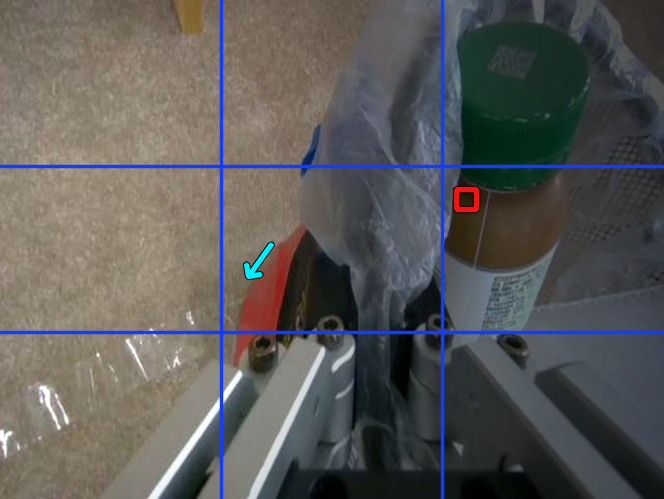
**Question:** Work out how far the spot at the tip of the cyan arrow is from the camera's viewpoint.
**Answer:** 45.0 centimeters

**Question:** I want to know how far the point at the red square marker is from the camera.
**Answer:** 15.1 centimeters

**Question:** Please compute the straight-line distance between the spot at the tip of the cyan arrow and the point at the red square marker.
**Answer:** 34.7 centimeters

